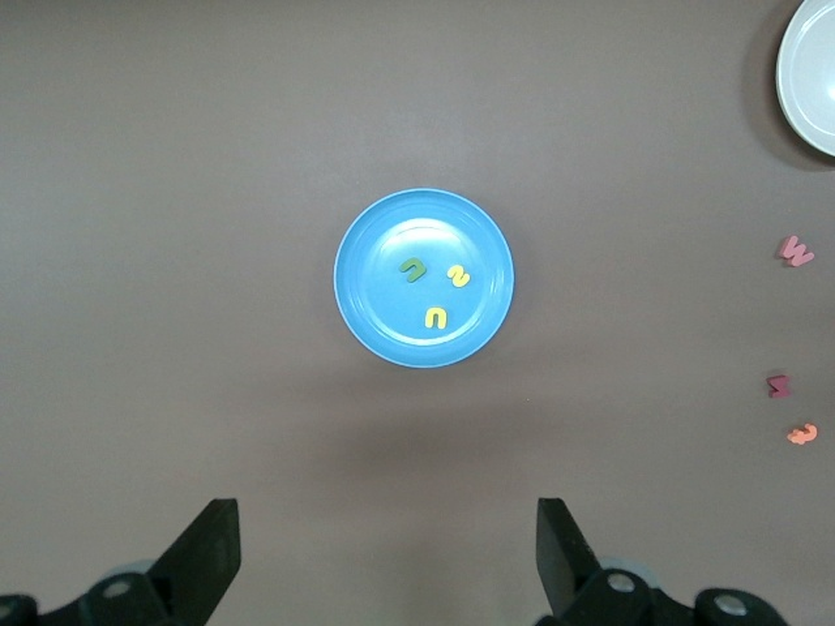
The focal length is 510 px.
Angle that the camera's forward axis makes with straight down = 7 degrees
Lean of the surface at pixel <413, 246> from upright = 89 degrees
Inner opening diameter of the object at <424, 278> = 18 cm
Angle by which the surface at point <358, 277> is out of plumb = 69 degrees
